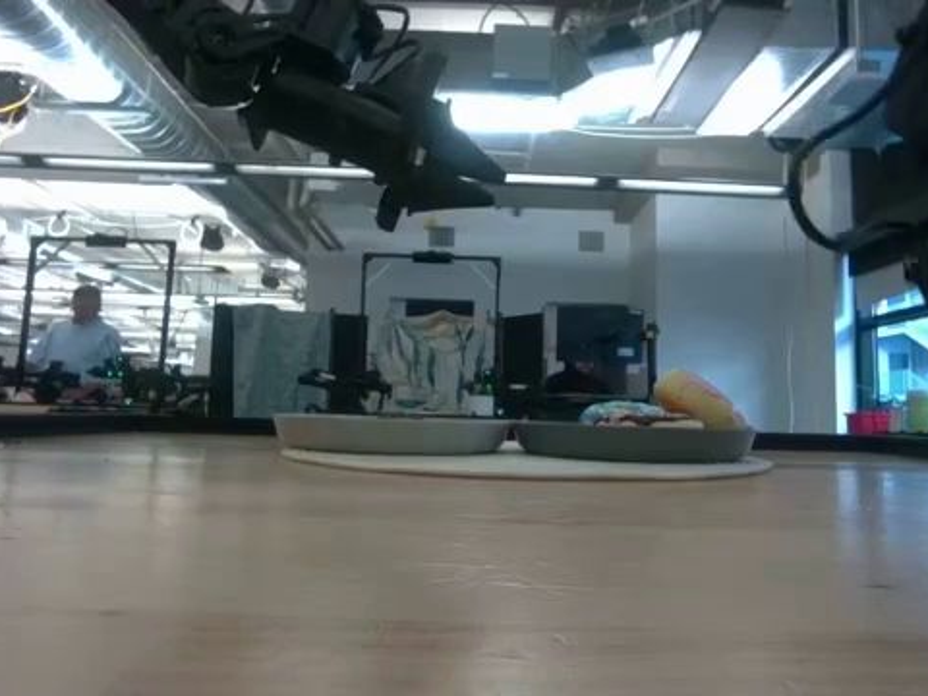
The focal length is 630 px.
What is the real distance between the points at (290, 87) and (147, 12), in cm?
11.0
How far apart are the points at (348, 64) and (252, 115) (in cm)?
9.6
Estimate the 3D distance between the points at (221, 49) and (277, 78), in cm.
4.6
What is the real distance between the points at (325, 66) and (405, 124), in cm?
11.6
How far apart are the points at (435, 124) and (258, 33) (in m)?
0.152
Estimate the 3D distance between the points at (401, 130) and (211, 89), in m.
0.159
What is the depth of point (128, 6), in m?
0.478
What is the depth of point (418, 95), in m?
0.457
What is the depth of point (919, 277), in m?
0.321
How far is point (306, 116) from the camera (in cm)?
51.5
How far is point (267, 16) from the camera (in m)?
0.493
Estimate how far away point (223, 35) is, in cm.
47.7
